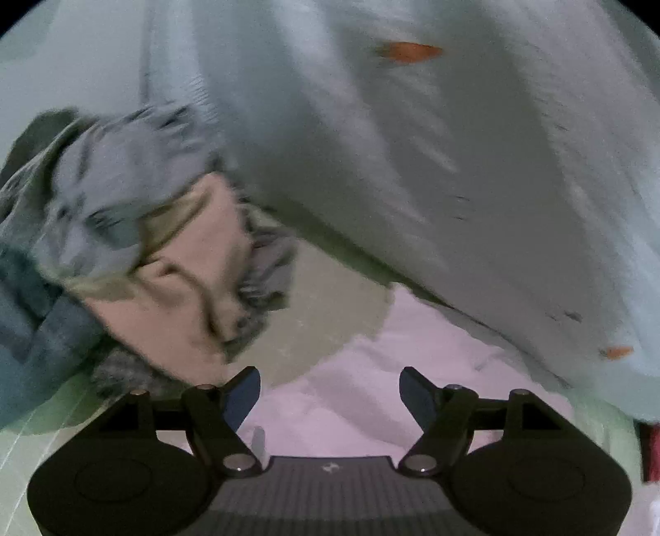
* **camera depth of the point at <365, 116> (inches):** 11.2
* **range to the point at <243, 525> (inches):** 1.5
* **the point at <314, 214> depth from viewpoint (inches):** 16.6
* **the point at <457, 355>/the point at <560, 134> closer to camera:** point at <560, 134>
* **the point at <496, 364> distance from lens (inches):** 15.8
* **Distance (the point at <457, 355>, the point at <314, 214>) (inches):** 11.0
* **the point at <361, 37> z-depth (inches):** 9.0
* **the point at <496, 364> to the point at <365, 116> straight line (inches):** 15.1
